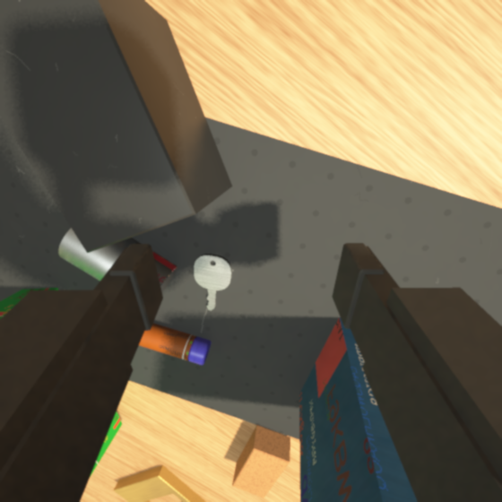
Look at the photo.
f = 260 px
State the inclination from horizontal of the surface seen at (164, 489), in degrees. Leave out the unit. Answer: 1
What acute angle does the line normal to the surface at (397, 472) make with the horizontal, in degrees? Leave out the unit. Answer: 0
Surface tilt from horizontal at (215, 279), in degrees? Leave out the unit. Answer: 0
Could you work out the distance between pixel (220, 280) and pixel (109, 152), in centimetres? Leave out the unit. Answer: 10.5
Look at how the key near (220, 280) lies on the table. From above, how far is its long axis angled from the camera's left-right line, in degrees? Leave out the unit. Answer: 83
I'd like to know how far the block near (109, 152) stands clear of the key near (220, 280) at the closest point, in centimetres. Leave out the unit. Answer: 3.5
